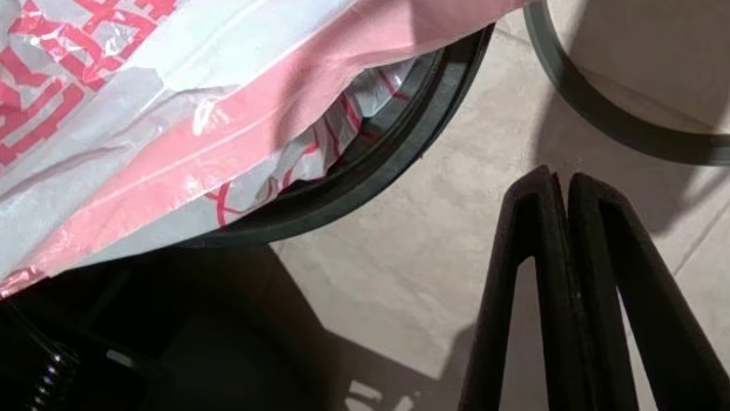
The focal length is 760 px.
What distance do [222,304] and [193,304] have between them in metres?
0.043

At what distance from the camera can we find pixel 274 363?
0.719 metres

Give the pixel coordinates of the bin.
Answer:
[390, 146]

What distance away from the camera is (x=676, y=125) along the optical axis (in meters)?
0.515

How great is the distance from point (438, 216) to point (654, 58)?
217mm

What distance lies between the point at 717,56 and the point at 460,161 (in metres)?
0.204

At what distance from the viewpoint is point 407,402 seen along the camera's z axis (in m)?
0.764

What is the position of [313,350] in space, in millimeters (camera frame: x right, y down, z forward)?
(-46, 142, 762)

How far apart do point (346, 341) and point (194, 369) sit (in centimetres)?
16.8

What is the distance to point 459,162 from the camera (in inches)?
23.12

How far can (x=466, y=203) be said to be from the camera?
60.7 centimetres

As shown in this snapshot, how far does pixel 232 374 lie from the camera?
65.2 centimetres

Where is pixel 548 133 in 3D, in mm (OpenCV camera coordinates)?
(136, -53, 550)

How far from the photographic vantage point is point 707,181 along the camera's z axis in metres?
0.529

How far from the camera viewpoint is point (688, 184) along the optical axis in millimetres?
536
